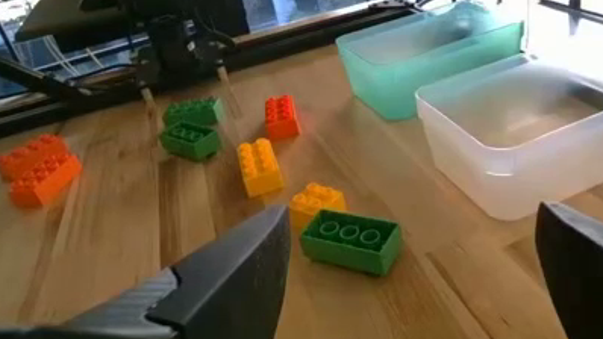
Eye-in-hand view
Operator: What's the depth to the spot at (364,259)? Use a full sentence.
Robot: From the viewpoint of this photo, the spot at (364,259) is 32.4 cm away.
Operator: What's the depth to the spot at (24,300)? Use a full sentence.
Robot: From the viewpoint of this photo, the spot at (24,300) is 39.8 cm away.
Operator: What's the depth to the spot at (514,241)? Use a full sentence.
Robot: From the viewpoint of this photo, the spot at (514,241) is 32.3 cm away.
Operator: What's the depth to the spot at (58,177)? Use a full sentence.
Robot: From the viewpoint of this photo, the spot at (58,177) is 53.8 cm away.
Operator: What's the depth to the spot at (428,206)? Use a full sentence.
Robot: From the viewpoint of this photo, the spot at (428,206) is 37.6 cm away.
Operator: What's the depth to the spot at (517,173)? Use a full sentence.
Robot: From the viewpoint of this photo, the spot at (517,173) is 30.9 cm away.
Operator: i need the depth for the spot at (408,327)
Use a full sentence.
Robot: The spot at (408,327) has a depth from the camera of 28.9 cm.
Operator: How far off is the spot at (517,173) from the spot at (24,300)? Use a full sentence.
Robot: The segment joining the spot at (24,300) and the spot at (517,173) has a length of 36.6 cm.
